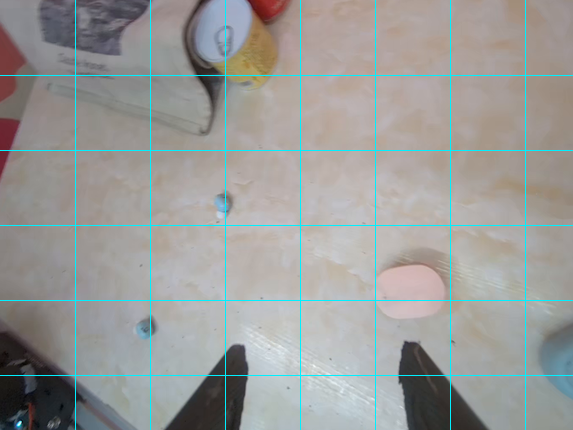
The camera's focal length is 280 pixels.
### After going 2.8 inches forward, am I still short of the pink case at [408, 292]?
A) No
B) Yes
B) Yes

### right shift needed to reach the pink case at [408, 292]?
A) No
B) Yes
B) Yes

